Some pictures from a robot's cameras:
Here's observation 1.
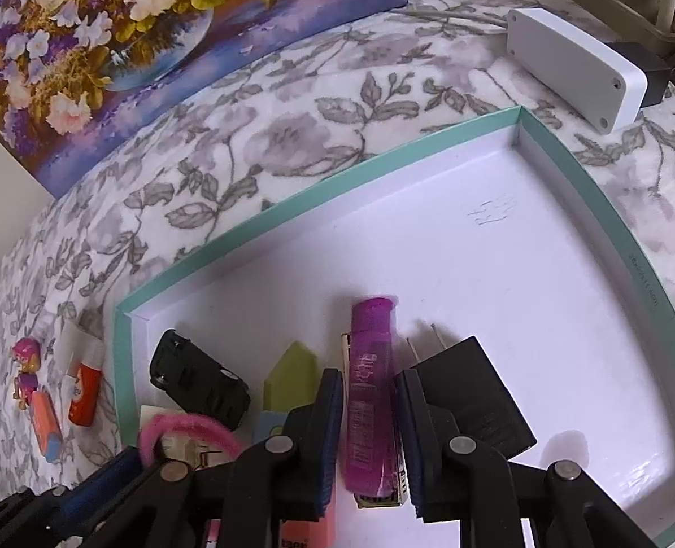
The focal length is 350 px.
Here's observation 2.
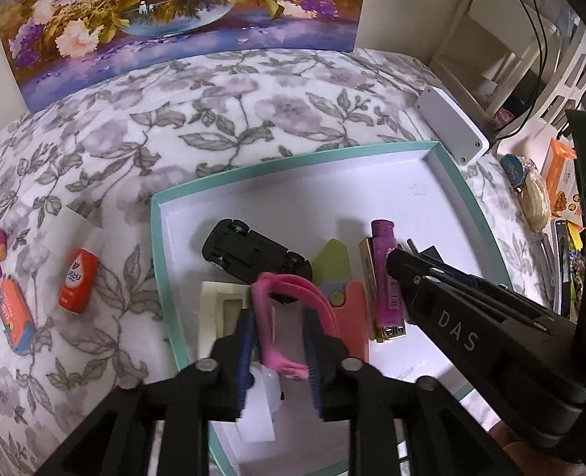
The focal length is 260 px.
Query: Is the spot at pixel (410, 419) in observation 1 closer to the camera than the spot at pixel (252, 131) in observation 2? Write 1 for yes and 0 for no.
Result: 1
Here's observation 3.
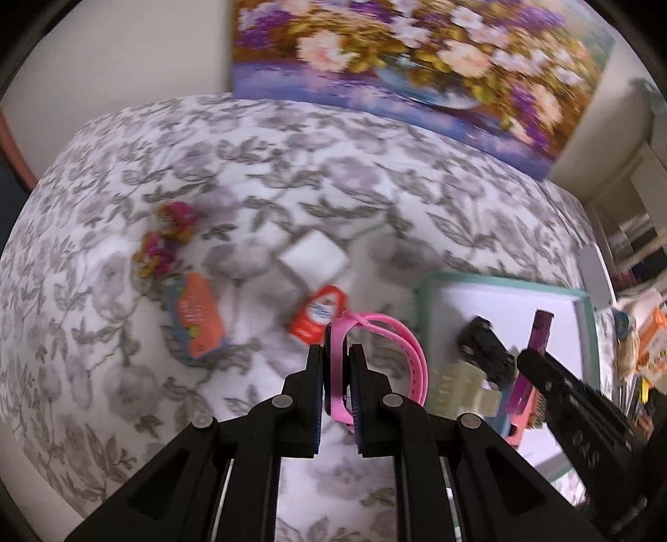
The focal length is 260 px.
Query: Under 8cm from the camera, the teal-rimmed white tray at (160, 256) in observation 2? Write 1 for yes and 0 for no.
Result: 0
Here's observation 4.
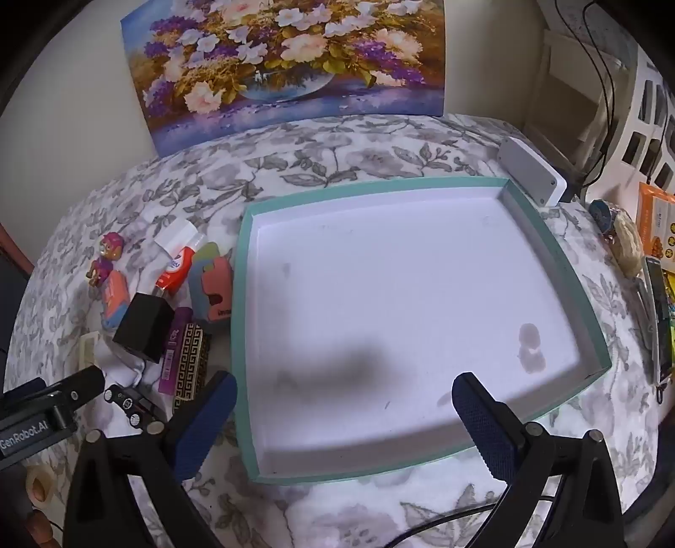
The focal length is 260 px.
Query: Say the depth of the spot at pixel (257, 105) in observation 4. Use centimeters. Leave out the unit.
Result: 35.2
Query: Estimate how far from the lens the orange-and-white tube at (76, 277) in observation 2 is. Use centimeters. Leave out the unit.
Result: 14.5
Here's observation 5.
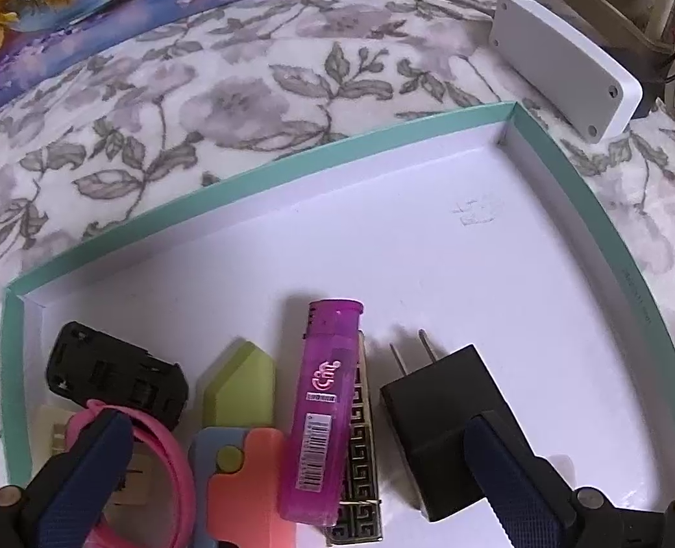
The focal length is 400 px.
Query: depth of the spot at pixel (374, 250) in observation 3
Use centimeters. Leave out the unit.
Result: 23.7
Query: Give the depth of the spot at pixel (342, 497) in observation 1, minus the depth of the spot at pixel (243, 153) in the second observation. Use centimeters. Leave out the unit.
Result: -8.9
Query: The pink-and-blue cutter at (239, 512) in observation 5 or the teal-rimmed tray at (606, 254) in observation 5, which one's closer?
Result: pink-and-blue cutter
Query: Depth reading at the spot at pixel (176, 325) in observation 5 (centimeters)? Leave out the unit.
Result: 17.0
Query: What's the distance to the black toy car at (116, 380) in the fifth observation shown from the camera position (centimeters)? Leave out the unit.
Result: 13.7
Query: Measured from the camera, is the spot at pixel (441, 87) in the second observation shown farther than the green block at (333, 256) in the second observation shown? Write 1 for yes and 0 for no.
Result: 1
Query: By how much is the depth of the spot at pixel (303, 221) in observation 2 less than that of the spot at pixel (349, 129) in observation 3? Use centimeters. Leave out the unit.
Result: 10.0
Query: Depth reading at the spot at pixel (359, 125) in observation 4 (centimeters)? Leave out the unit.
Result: 35.2
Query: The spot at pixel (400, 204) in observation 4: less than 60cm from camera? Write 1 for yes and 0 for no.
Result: 1
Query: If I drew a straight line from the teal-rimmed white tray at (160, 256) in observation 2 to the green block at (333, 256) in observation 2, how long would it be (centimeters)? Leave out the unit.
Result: 12.1
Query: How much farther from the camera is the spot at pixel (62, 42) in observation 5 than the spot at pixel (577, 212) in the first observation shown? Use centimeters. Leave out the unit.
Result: 13.1
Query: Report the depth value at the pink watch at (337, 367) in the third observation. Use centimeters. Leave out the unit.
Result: 10.9
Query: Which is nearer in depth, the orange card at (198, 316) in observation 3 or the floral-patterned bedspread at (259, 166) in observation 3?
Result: orange card
